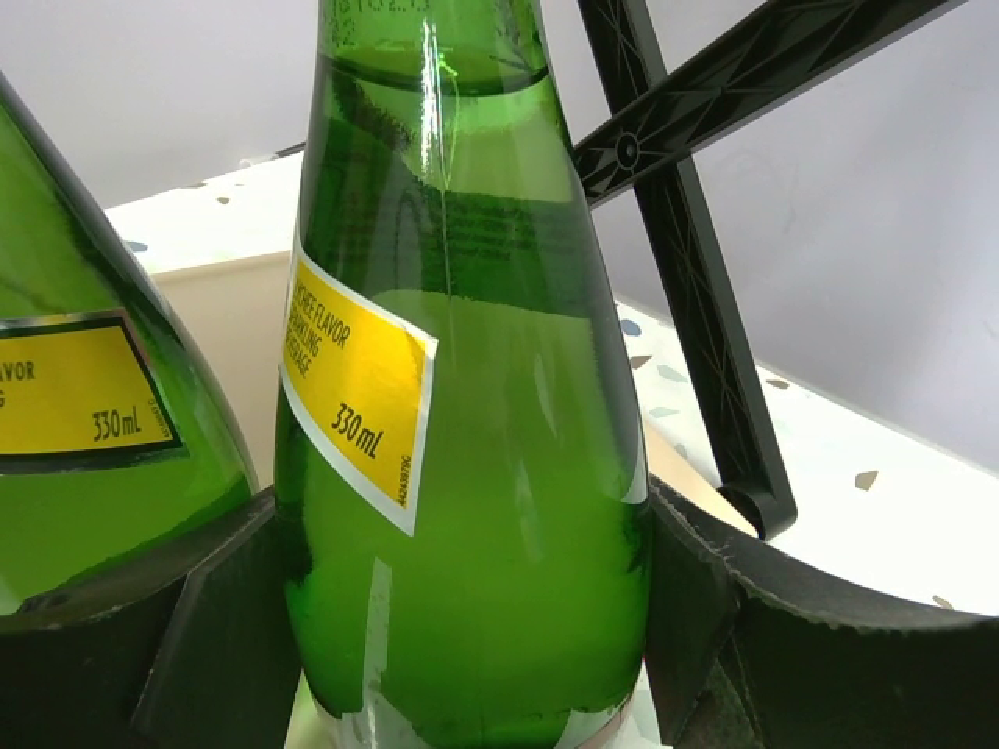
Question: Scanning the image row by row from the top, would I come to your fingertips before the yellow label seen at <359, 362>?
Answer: no

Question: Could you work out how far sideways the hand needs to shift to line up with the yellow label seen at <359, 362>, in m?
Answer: left by 0.012

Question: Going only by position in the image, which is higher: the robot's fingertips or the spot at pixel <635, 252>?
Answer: the spot at pixel <635, 252>

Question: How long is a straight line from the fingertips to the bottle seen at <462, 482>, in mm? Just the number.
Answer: 68

